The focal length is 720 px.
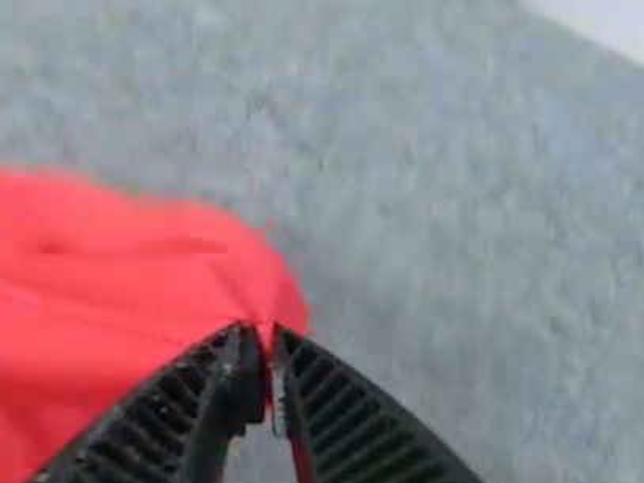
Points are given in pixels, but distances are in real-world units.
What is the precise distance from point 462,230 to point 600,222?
0.091 metres

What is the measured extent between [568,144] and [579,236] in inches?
2.31

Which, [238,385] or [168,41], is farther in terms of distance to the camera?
[168,41]

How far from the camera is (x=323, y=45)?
0.413 meters

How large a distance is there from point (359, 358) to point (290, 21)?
19.4 cm

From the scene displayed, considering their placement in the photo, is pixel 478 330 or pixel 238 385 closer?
pixel 238 385

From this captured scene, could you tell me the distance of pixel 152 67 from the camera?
14.49 inches

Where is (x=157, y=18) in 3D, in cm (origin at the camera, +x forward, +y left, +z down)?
(38.0, 8.7, -11.8)

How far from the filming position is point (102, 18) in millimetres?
368

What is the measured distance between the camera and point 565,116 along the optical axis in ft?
1.491

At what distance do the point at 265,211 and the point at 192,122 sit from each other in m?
0.059

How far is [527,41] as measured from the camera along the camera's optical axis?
465 mm

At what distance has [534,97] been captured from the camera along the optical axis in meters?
0.452

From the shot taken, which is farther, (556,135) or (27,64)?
(556,135)

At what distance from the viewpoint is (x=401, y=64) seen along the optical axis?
42.8cm

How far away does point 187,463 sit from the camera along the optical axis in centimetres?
9.9

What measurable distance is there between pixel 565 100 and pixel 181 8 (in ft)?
0.787

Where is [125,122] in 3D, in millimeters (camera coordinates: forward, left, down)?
(351, 97, -58)

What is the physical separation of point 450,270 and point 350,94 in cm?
11.3

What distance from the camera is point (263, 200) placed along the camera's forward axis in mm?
365

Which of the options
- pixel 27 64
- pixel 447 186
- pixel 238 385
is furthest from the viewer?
pixel 447 186

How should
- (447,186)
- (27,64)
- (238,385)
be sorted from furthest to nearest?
(447,186), (27,64), (238,385)

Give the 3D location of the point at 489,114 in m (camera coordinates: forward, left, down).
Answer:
(0.438, -0.099, -0.075)
